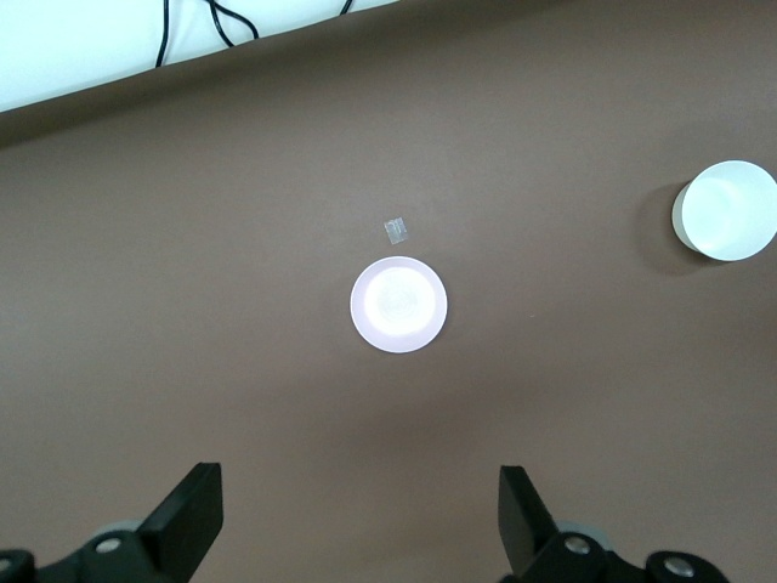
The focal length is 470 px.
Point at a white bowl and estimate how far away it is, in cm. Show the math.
Pixel: (726, 210)
Endpoints: (724, 162), (724, 261)
Size in pixels = 261 - 162 = 99 px
Real size ≈ 12.4 cm
Depth = focal length * real size / size in pixels = 470 * 12.4 / 99 = 58.9 cm
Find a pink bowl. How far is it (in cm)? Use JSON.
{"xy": [400, 303], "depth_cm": 62.1}
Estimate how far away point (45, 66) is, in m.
0.595
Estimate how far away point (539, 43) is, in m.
0.593
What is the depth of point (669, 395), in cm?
61.8
